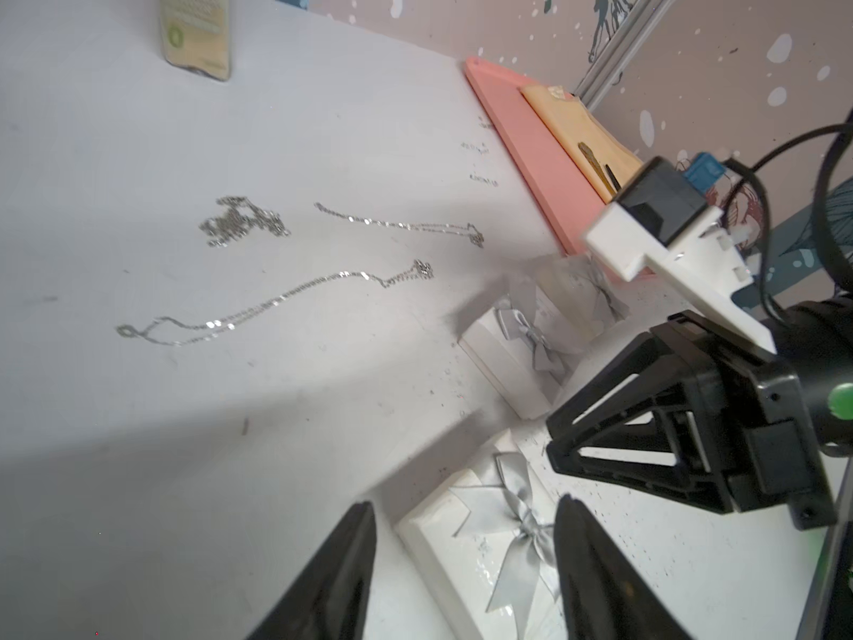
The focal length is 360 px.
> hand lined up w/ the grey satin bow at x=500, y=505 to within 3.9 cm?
No.
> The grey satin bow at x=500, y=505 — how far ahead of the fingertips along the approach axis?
Along the gripper's pointing direction, the grey satin bow at x=500, y=505 lies ahead of the fingertips by 2.2 in.
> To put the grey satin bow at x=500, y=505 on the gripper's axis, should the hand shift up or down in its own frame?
For pointing at the grey satin bow at x=500, y=505, the required vertical shift in the gripper frame is down.
